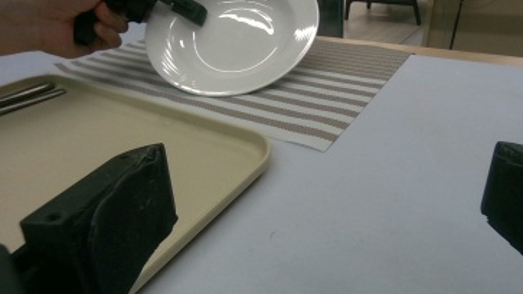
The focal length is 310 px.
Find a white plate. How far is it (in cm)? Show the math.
Pixel: (221, 59)
Opposite edges: (146, 41), (311, 41)
Span in the image = 311 - 146 = 165 px
Real span ≈ 20.0 cm
Distance from the camera = focal length × real span / span in the image = 310 × 20.0 / 165 = 37.6 cm
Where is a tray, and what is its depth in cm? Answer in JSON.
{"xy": [62, 134], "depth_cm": 29.1}
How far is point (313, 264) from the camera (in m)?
0.168
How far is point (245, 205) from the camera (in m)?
0.208
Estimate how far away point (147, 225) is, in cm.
7.5
